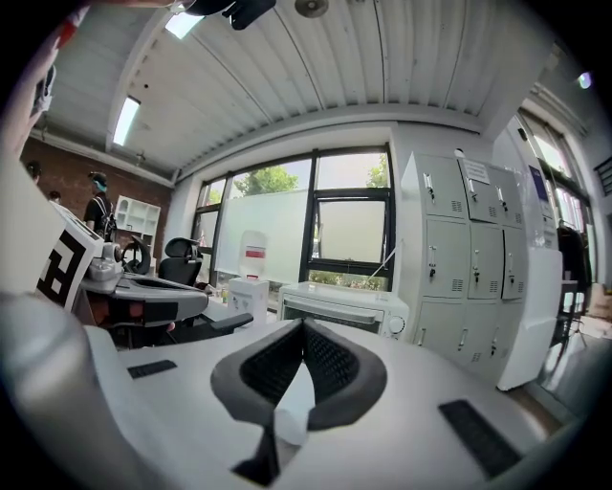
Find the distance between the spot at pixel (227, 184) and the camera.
Roughly 2.28 meters.
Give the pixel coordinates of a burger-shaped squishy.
I don't see a burger-shaped squishy.
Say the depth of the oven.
It's roughly 0.38 meters from the lens.
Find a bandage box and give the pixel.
I'd need a view that shows the bandage box, and this one doesn't.
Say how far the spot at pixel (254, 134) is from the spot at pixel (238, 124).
approx 0.29 meters
